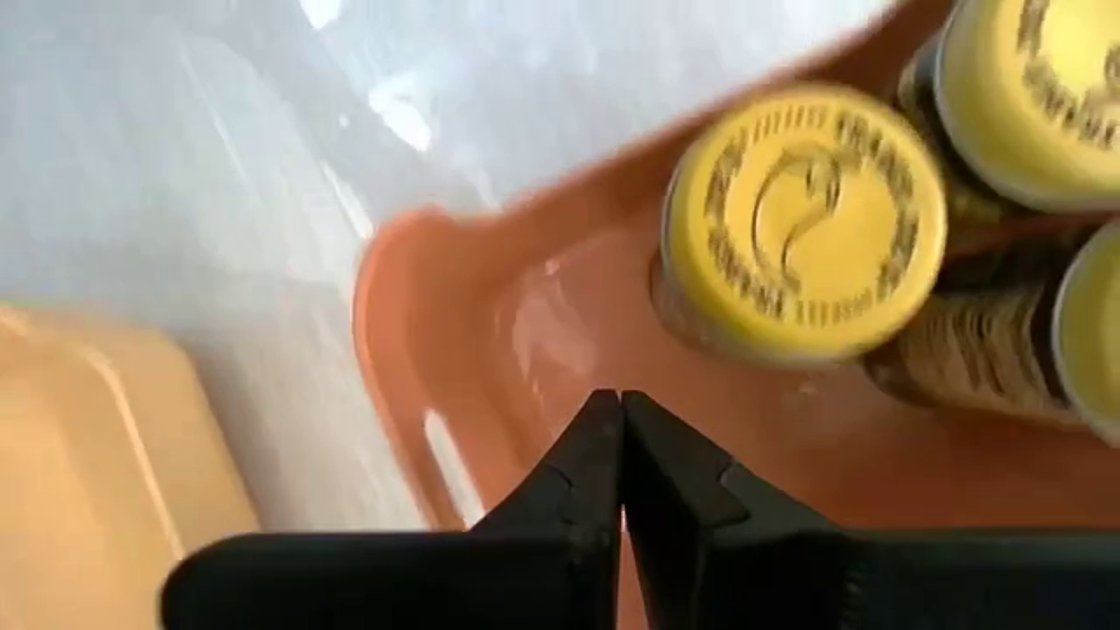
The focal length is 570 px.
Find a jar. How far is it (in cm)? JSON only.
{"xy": [1005, 349], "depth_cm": 11.9}
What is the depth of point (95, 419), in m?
0.227
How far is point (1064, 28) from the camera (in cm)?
9.5
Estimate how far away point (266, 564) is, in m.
0.035
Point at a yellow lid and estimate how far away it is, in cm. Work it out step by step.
Location: (807, 226)
Endpoints: (709, 320), (911, 128)
Apparent size = √((911 − 709)² + (320 − 128)²) = 279 px
Physical size ≈ 4.8 cm
Depth = focal length × physical size ÷ apparent size = 570 × 4.8 ÷ 279 = 9.8 cm
